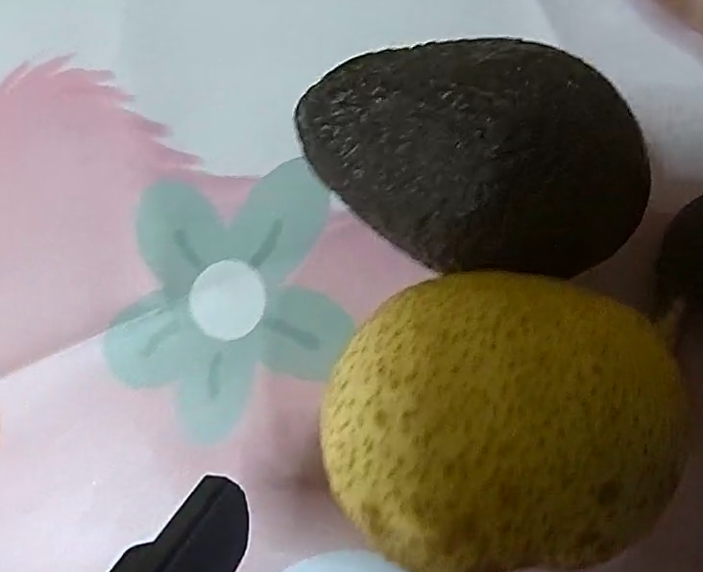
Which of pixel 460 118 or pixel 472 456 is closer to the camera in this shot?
pixel 472 456

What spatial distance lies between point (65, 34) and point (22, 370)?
0.110 meters

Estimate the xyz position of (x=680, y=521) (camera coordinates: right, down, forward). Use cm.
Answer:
(9.2, 6.8, 14.0)

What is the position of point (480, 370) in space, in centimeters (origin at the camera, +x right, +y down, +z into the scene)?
(2.0, 1.3, 8.9)

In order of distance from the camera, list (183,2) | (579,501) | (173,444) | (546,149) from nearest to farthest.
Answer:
(579,501) < (546,149) < (173,444) < (183,2)

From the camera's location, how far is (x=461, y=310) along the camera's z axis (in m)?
0.098

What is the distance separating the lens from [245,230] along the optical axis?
0.524 ft

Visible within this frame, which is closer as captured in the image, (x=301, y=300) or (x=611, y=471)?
(x=611, y=471)

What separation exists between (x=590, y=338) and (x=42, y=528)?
0.159 meters

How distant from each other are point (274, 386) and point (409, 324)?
0.209ft

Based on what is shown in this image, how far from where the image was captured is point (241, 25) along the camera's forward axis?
0.171 metres

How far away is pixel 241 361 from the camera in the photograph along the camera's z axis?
15.4cm

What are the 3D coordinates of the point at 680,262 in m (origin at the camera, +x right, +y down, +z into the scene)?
(0.084, -0.007, 0.136)

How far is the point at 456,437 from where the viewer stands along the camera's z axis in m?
0.087

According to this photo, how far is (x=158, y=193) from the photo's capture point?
0.163 meters

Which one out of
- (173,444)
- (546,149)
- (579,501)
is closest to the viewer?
(579,501)

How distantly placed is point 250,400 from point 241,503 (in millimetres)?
41

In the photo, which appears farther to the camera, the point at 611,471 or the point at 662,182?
the point at 662,182

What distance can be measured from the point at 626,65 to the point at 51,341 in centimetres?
19.3

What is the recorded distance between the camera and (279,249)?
0.158 metres

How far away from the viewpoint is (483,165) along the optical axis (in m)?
0.108

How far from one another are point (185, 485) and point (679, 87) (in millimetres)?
190

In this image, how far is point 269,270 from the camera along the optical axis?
6.20 inches
